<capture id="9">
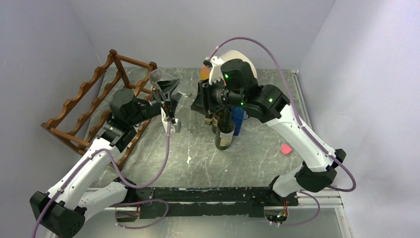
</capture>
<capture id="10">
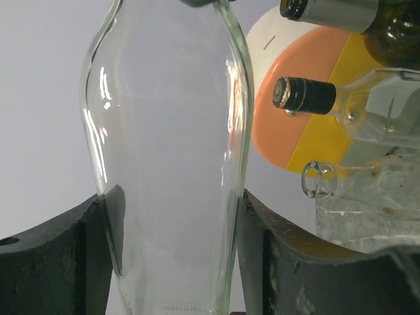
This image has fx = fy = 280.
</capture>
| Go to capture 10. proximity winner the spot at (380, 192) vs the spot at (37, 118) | the spot at (380, 192) |
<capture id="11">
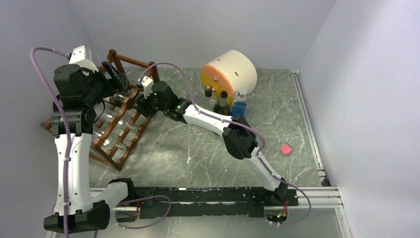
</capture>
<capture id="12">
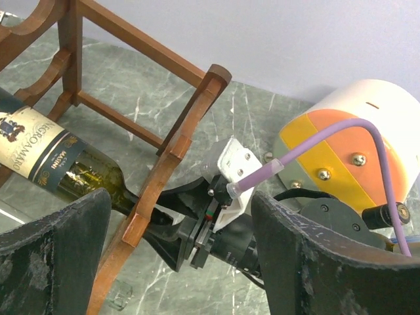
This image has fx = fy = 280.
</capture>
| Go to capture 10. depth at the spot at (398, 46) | 241 millimeters |
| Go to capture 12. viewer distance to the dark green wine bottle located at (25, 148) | 287 millimeters |
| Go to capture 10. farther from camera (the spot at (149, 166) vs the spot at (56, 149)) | the spot at (56, 149) |
